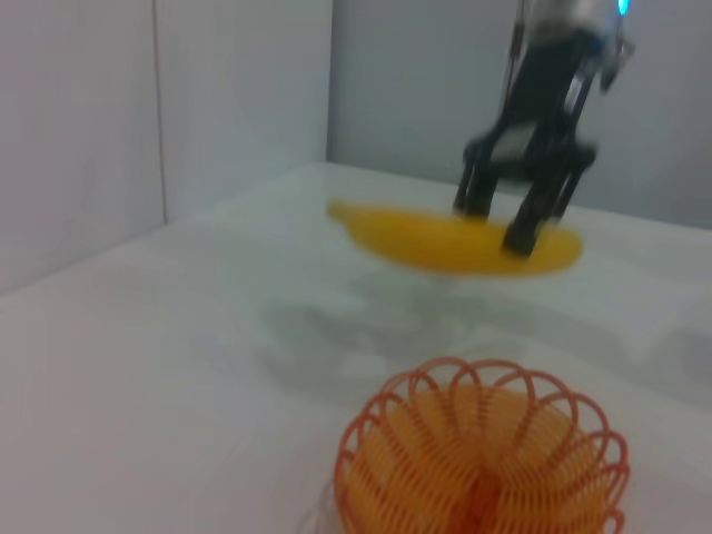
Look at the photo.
The point at <203, 97> lies at roughly 27.9 in from the camera.
Comparing how far the point at <231, 445> and the point at <381, 337> are from the camera, the farther is the point at <381, 337>.
In this image, the depth of the point at <386, 39> is roughly 36.0 in.
The range from the camera to the point at <358, 297> is 22.7 in.
The point at <327, 251> is at a depth of 26.3 in.
